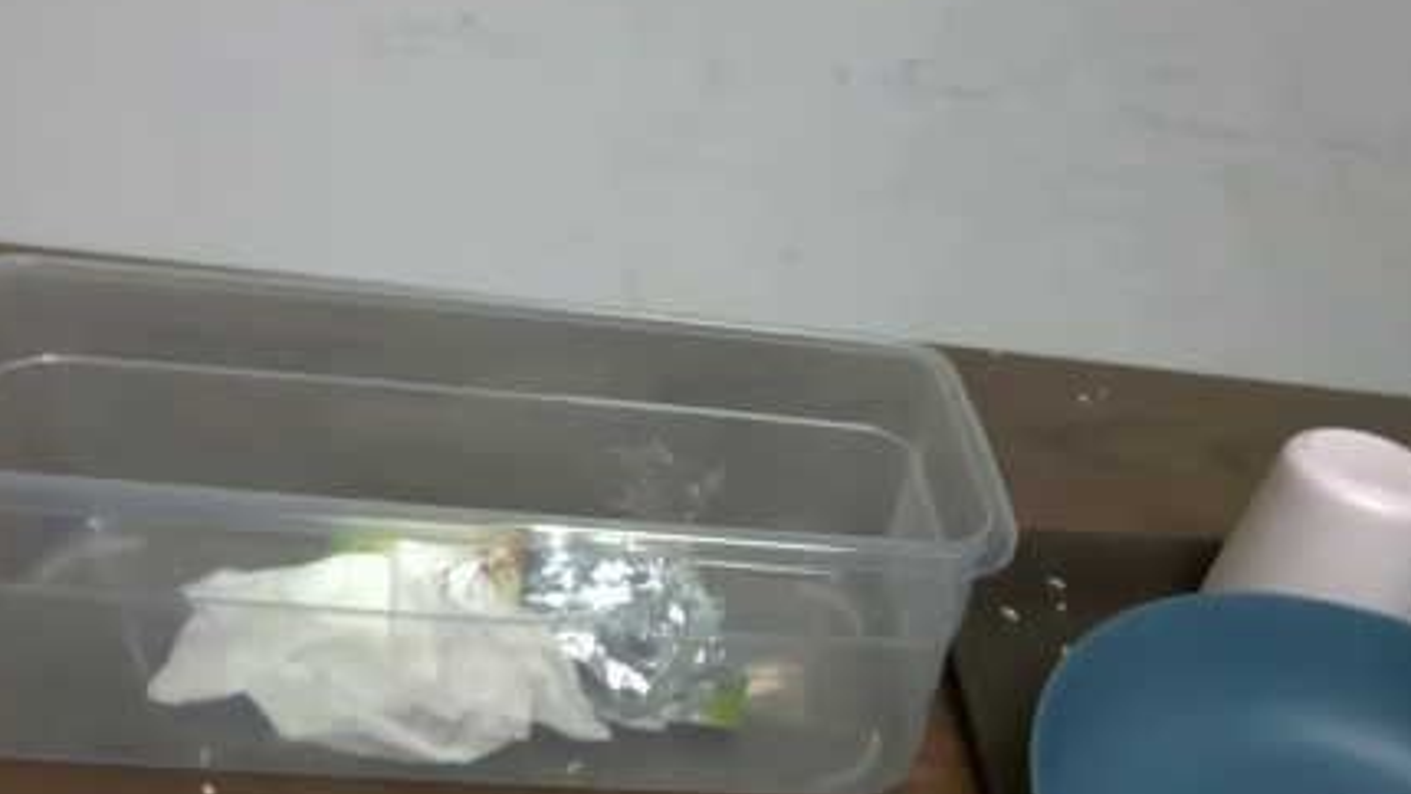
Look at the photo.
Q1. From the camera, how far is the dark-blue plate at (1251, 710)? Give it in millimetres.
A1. Close to 344 mm.

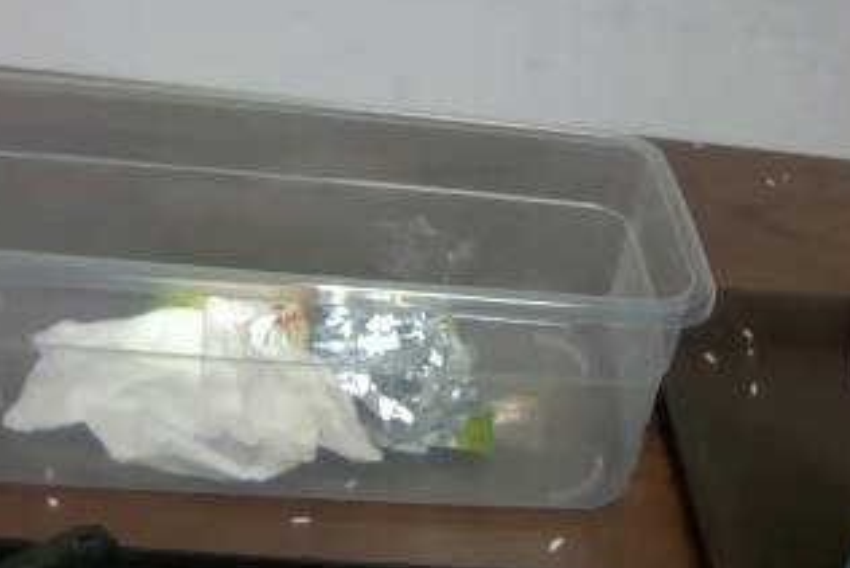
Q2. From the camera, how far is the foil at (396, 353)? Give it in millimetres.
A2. Close to 269 mm.

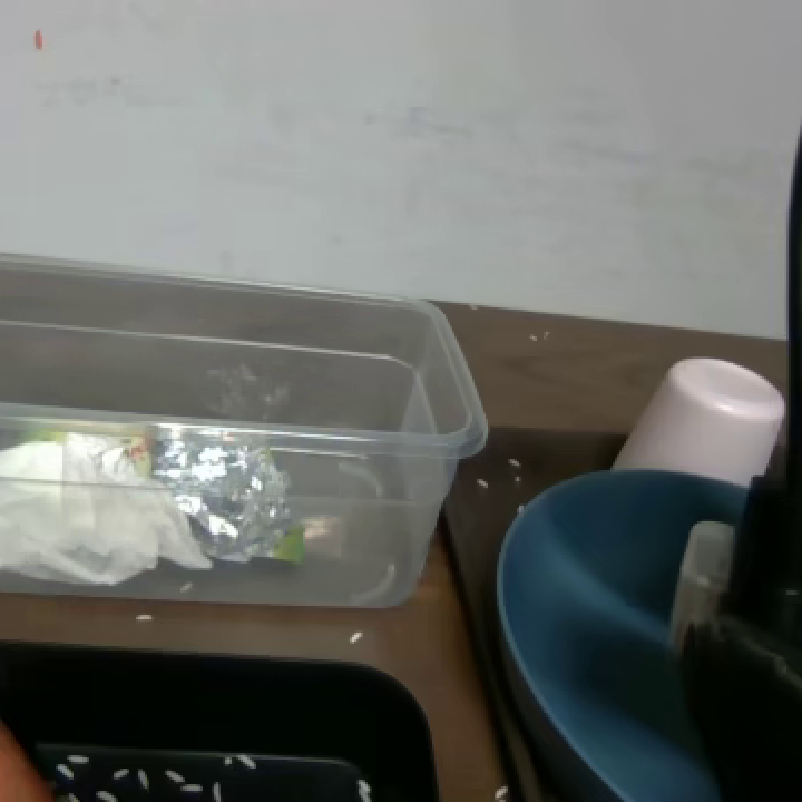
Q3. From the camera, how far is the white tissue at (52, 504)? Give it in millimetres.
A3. Close to 269 mm.

